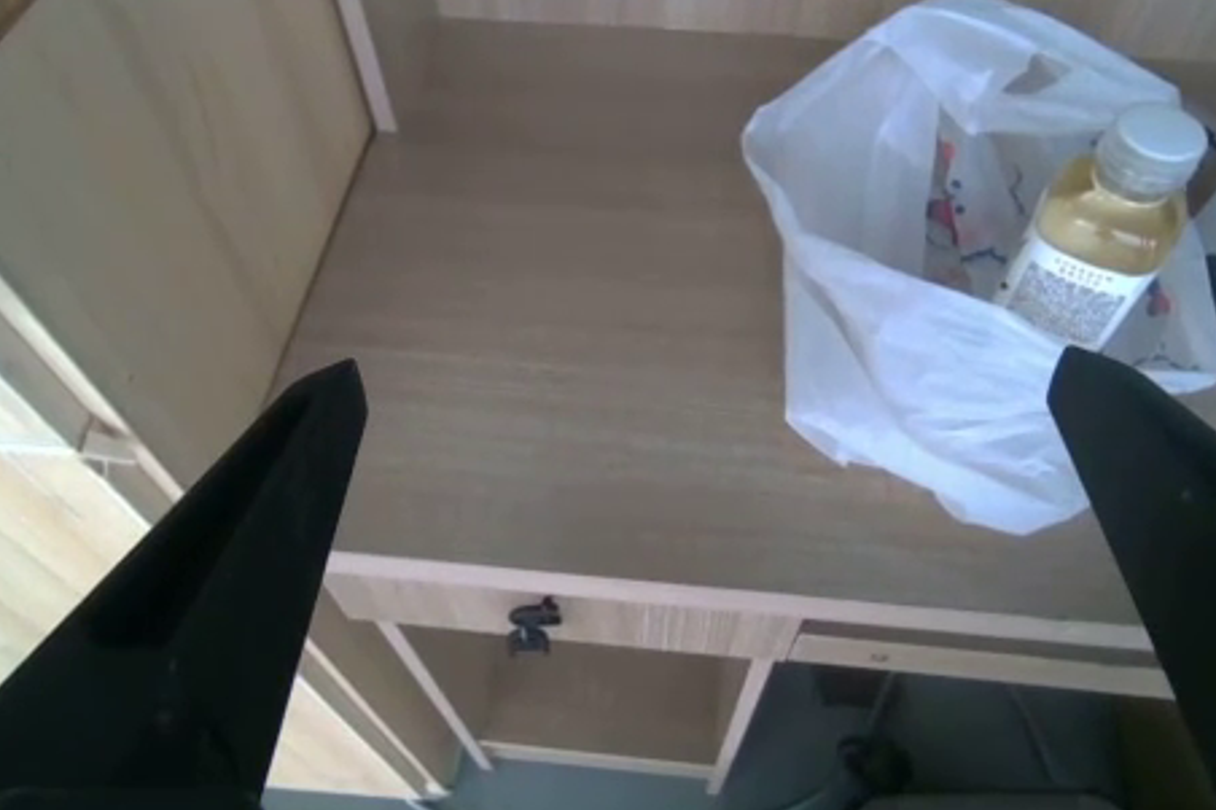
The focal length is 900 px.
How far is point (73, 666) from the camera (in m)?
0.08
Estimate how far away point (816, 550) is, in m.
0.45
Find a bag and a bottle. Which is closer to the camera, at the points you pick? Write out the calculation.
Bag: pixel (905, 154), depth ~ 56.8 cm
Bottle: pixel (1109, 222), depth ~ 38.7 cm
Depths: 38.7 < 56.8
Closer: bottle
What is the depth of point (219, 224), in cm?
43.7
